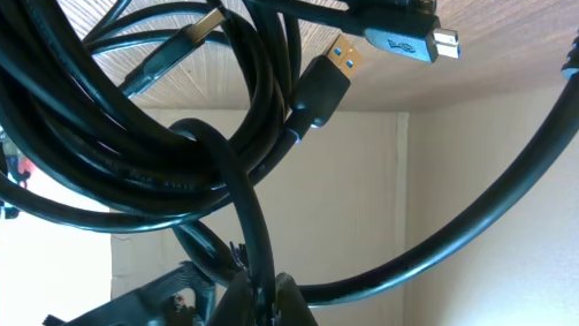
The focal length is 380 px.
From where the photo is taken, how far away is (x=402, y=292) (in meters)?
1.046

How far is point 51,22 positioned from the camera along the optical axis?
8.1 centimetres

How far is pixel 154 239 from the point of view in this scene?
3.182 feet

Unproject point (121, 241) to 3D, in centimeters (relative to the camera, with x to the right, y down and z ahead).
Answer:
(-44.5, 20.7, 96.1)

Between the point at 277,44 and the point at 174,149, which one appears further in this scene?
the point at 277,44

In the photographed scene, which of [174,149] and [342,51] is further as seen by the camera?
[342,51]

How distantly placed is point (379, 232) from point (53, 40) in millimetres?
1010

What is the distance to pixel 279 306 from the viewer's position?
0.074m

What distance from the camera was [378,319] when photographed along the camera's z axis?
1.042m

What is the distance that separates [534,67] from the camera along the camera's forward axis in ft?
1.430

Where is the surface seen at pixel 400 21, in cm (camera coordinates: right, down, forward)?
(3.0, -3.9, 10.5)

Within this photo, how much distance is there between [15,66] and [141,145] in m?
0.034

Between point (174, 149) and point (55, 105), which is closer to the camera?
point (55, 105)

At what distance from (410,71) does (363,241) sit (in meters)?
0.637

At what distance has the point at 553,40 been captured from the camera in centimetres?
33.2

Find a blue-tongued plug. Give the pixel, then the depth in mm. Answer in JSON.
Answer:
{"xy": [334, 70], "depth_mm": 129}

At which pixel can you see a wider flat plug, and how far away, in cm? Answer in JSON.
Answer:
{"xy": [410, 36], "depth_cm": 10.4}

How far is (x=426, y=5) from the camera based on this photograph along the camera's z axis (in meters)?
0.102

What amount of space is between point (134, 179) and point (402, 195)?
0.989 meters
